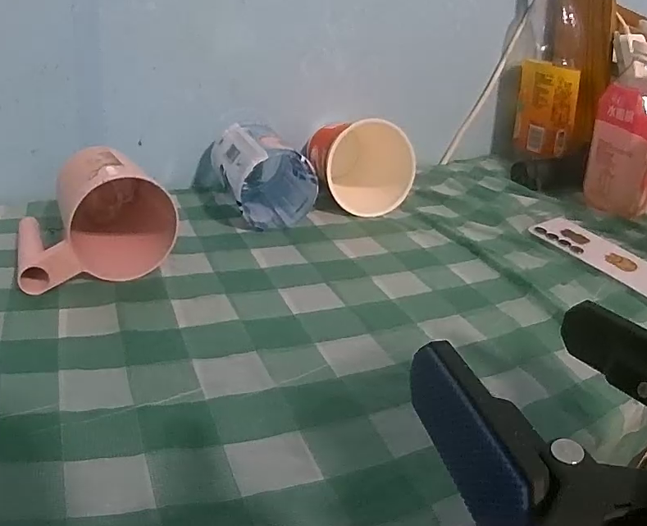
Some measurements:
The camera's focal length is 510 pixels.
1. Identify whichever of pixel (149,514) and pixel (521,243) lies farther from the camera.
pixel (521,243)
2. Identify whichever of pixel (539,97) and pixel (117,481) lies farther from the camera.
pixel (539,97)
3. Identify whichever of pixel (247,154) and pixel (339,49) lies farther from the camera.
pixel (339,49)
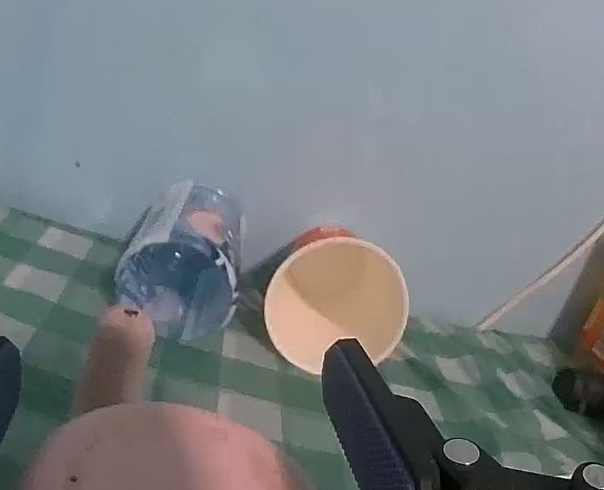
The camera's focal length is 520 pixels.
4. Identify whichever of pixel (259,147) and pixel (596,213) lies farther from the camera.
pixel (596,213)
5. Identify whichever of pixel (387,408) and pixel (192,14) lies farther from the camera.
pixel (192,14)
